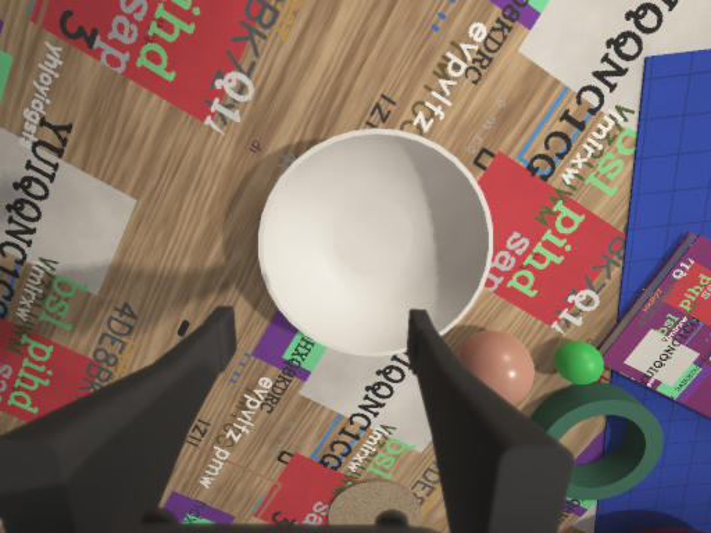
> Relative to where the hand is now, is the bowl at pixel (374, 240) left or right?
right
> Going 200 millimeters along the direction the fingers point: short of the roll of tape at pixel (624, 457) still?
nope
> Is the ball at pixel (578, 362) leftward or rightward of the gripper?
right
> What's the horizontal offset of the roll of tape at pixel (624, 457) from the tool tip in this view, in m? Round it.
0.25 meters to the right
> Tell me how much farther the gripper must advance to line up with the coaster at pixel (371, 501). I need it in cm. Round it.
approx. 15 centimeters
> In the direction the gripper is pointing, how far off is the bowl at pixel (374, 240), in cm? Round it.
approx. 15 centimeters
